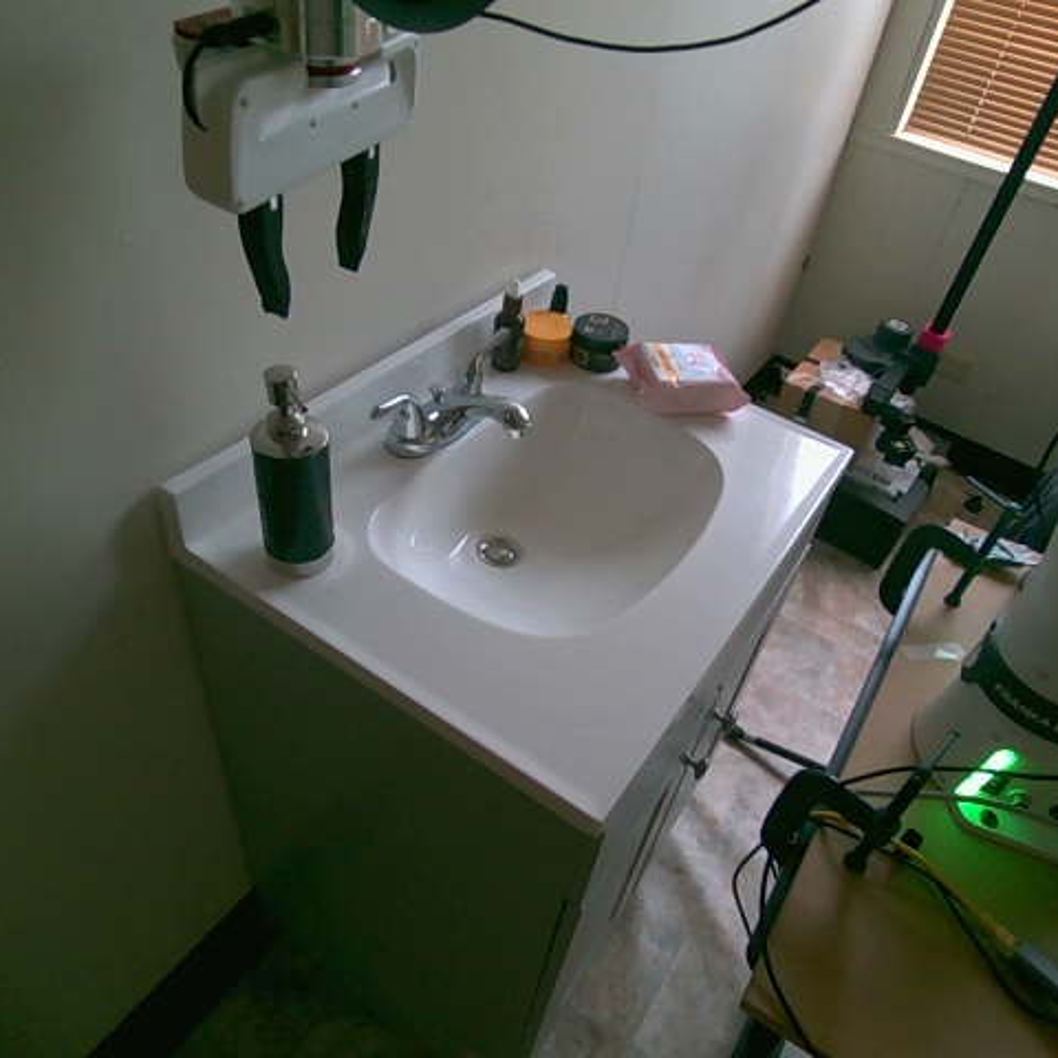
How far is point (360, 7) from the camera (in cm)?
41.8
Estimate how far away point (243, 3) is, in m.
0.492
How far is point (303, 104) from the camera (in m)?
0.536
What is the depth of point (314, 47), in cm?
50.1
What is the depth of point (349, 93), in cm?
57.1
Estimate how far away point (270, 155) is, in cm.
52.6
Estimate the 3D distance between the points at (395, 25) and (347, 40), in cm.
10.6
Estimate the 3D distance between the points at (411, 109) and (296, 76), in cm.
13.5
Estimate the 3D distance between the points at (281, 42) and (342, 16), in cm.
3.9
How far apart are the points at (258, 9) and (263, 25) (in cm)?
0.8
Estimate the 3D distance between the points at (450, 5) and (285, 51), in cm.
14.8
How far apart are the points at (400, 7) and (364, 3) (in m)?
0.020
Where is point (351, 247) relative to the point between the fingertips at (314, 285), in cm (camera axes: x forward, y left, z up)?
1.4, -2.5, 3.3
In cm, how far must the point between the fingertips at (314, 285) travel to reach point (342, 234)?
4.7
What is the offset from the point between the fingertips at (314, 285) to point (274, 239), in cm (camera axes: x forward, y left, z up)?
-8.1, 0.4, 0.8
